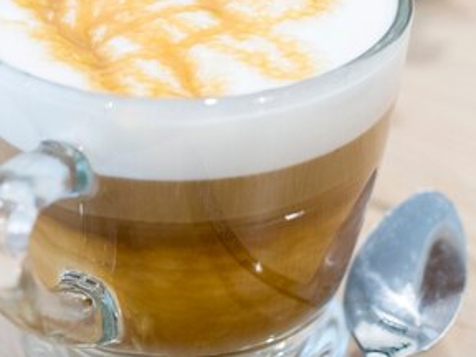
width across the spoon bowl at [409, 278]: 2.4 centimeters
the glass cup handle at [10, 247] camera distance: 36.2 centimeters
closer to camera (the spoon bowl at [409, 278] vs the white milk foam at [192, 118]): the white milk foam
